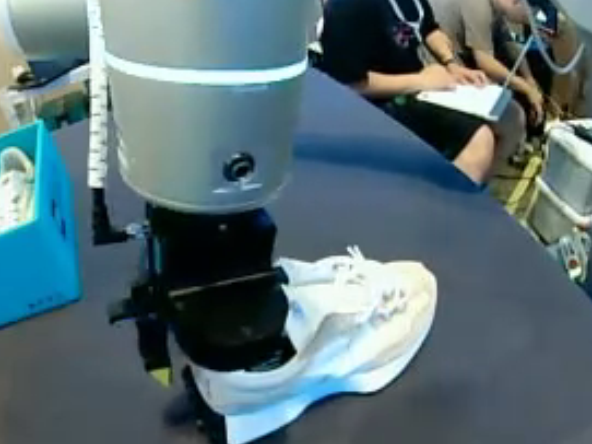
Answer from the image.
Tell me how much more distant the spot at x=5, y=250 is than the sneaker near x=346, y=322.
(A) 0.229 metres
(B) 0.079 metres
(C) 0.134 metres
(B) 0.079 metres
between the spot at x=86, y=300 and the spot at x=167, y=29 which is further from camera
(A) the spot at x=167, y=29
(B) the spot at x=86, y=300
(B) the spot at x=86, y=300
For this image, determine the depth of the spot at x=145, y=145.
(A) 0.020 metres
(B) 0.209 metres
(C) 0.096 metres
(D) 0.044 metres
(B) 0.209 metres
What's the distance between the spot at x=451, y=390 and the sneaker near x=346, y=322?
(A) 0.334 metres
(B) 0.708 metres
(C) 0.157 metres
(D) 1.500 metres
(C) 0.157 metres
